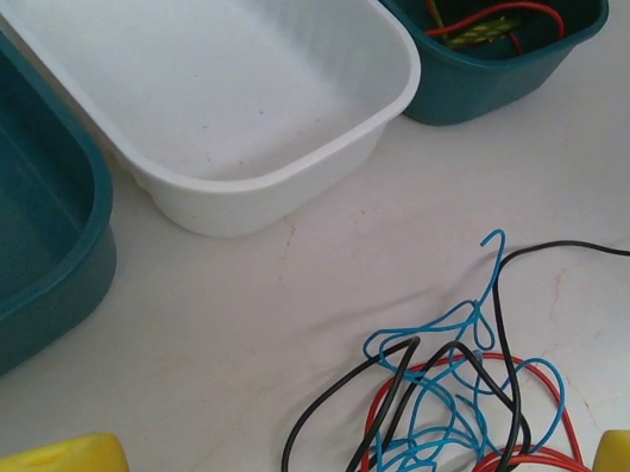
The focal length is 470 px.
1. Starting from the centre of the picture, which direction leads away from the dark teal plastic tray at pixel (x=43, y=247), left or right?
right
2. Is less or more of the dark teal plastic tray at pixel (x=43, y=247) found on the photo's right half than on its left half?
less
